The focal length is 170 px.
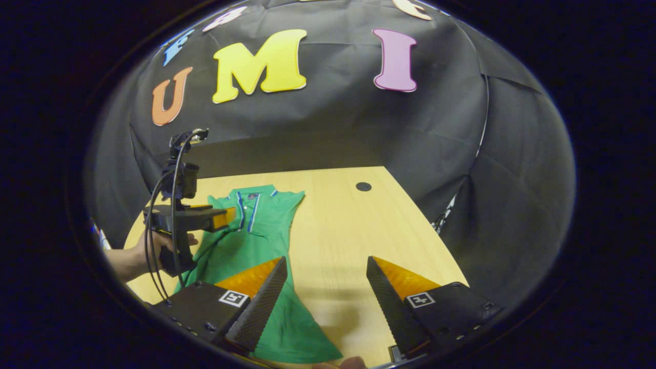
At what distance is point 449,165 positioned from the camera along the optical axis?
55.2 centimetres

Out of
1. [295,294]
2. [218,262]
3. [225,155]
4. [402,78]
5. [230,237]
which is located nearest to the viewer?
[295,294]

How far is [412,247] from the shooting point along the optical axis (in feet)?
1.054

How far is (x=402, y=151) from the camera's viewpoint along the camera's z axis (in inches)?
23.31

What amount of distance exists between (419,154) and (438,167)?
4.38 inches

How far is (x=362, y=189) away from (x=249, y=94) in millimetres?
533

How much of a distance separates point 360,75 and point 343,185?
0.424 metres

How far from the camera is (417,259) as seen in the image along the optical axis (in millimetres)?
291

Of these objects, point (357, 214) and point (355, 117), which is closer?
point (357, 214)

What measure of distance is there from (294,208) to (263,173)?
0.938ft

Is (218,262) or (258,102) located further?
(258,102)

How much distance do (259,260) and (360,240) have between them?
0.753 ft

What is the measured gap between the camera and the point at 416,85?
0.392 m

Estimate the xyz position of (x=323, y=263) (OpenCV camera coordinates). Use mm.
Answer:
(-12, 171, 302)

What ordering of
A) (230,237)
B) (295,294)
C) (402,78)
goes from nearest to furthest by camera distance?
(295,294), (230,237), (402,78)

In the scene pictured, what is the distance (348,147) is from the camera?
586 mm

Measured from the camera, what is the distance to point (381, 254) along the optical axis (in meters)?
0.315

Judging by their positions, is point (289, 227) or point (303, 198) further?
point (303, 198)

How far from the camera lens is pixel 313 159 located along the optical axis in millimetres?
612

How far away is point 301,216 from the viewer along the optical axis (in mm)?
430

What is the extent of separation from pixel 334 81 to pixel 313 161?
0.343 metres

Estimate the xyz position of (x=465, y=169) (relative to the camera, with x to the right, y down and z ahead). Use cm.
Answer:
(60.7, -9.8, 54.1)

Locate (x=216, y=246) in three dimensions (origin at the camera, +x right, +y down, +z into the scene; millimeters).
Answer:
(-272, 159, 303)
